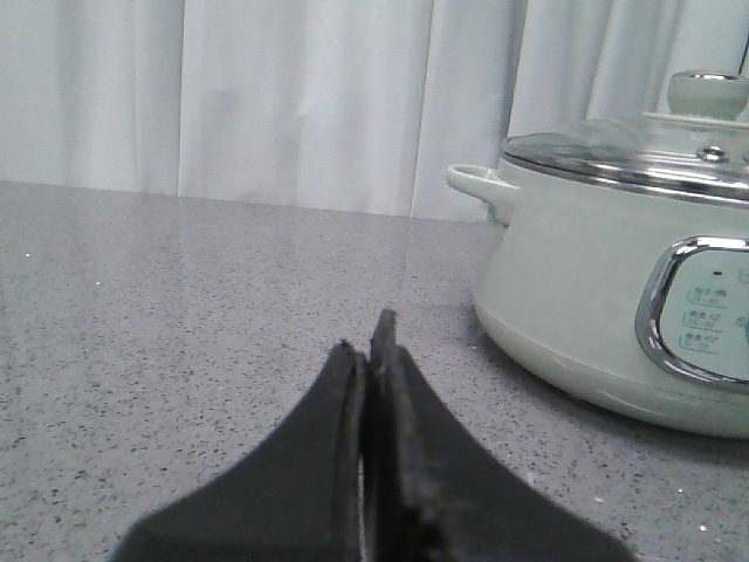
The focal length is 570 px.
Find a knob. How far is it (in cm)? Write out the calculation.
Position in the image: (708, 93)
Endpoints: (706, 118), (709, 72)
Size in the image = √((709 - 706)² + (118 - 72)²) = 46 px
Real size ≈ 2.7 cm
Distance = focal length × real size / size in the image = 570 × 2.7 / 46 = 33.5 cm
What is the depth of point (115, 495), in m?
0.237
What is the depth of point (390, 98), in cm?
74.2
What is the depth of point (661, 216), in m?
0.280
